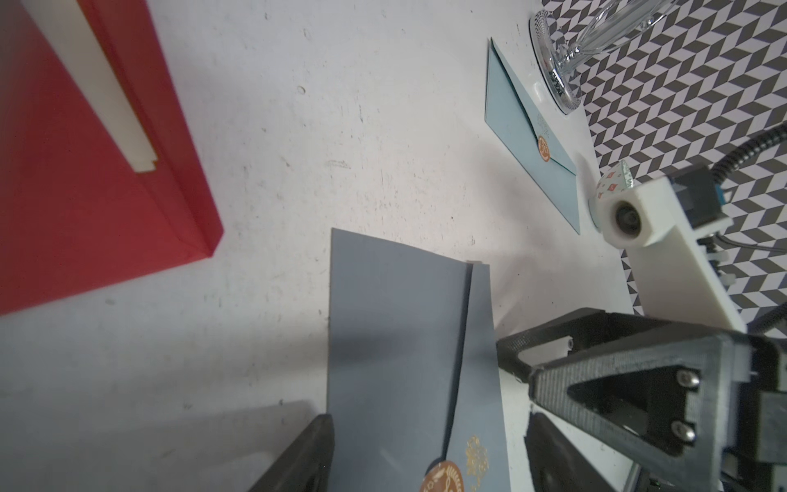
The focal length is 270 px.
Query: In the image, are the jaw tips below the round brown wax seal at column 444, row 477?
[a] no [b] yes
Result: a
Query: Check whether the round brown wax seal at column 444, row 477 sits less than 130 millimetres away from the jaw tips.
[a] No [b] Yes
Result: b
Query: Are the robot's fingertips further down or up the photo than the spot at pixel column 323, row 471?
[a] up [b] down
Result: a
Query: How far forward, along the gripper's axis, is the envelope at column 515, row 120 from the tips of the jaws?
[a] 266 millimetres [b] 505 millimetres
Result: a
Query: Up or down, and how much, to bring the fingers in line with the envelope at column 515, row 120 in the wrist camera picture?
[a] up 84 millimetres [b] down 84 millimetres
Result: a
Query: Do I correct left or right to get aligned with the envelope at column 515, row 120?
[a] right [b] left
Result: a
